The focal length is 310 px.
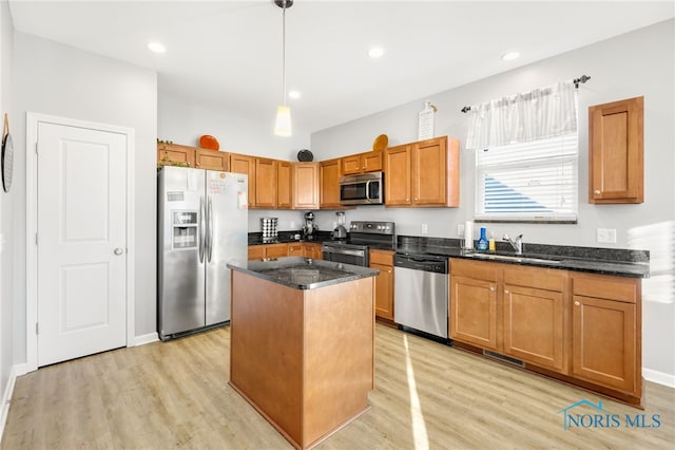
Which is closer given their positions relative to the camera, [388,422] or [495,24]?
[388,422]

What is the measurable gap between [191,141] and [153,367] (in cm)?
304

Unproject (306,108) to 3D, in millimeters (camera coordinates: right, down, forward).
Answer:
(-457, -1710, 4578)

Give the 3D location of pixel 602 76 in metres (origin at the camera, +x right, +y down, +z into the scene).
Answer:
(2.38, -1.33, 2.80)

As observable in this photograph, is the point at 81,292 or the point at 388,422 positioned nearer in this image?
the point at 388,422

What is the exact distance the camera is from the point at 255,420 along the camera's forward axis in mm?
2061

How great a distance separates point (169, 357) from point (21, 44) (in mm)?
3038

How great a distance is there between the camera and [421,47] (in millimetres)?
2871

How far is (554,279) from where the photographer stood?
8.34 ft

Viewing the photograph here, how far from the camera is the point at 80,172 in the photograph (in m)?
2.95

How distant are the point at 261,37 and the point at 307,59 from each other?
53cm

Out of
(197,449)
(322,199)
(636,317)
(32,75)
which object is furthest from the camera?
(322,199)

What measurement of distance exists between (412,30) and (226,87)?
2.34 metres

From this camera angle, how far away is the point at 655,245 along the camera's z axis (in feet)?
8.37

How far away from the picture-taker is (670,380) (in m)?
2.48

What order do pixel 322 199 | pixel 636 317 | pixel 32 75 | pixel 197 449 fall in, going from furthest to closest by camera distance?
pixel 322 199 > pixel 32 75 > pixel 636 317 > pixel 197 449

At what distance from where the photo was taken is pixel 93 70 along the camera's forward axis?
3.01m

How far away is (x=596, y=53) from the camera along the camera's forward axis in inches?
111

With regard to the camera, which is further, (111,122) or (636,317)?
(111,122)

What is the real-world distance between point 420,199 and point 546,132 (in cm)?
143

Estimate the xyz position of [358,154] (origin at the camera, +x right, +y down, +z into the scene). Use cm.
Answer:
(30, -104, 461)

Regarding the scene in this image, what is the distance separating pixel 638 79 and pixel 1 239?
4890 millimetres

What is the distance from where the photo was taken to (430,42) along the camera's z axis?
2805mm
